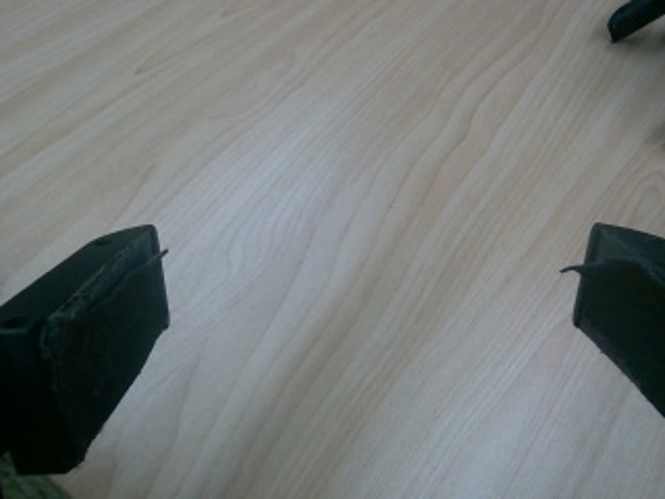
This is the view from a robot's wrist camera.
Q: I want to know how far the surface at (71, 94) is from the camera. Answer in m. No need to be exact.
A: It's 0.28 m away.
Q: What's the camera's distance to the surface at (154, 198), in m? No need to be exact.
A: The surface at (154, 198) sits about 0.25 m away.
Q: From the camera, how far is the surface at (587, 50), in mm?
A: The camera is 323 mm from the surface at (587, 50).
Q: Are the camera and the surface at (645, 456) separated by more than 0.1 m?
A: yep
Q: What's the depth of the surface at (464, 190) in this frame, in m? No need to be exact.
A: That's 0.26 m.
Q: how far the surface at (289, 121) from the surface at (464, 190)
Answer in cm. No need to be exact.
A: It's about 11 cm.
